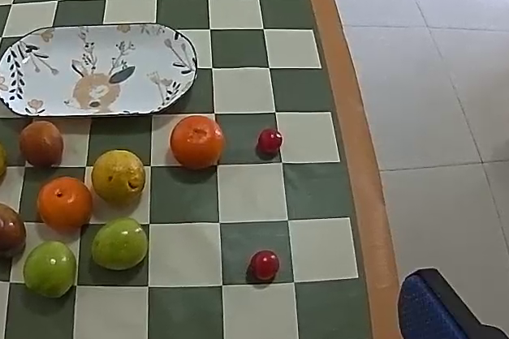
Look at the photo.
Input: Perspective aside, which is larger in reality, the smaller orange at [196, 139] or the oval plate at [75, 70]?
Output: The oval plate
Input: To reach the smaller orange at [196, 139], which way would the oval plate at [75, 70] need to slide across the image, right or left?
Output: Right
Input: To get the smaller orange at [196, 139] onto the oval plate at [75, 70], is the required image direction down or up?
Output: Up
